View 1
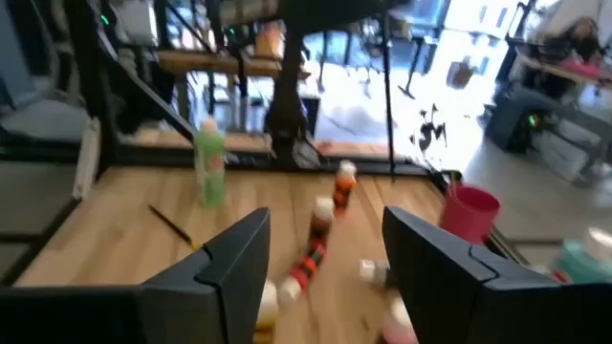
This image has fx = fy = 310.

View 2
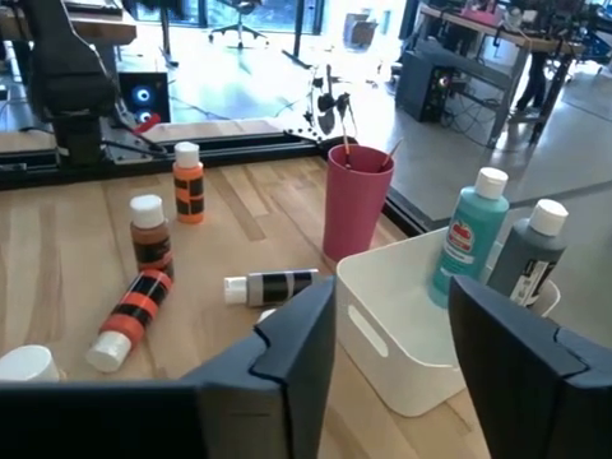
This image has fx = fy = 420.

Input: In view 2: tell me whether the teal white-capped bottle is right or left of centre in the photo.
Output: right
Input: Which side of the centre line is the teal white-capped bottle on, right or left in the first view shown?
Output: left
